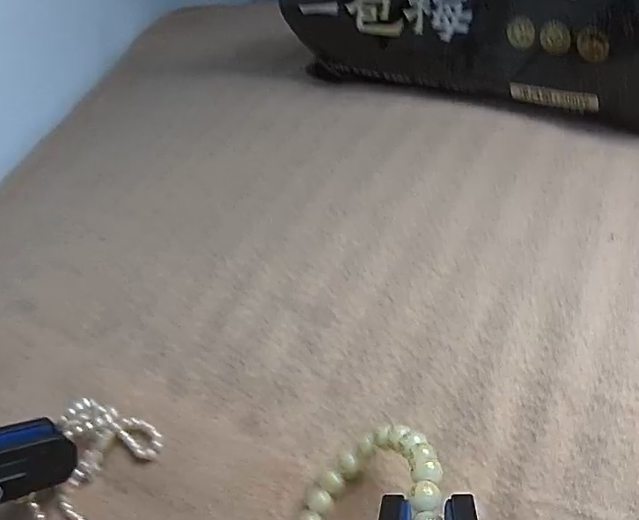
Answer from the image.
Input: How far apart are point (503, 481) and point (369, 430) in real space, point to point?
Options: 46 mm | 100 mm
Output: 46 mm
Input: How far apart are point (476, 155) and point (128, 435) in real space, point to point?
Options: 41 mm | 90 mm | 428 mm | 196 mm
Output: 196 mm
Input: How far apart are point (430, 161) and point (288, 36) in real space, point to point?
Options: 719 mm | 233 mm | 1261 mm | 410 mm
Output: 233 mm
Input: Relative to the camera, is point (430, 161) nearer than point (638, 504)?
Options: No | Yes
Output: No
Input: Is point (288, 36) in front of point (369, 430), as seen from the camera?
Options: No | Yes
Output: No
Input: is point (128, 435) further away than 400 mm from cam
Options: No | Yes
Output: No
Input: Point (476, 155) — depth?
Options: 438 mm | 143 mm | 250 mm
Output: 250 mm
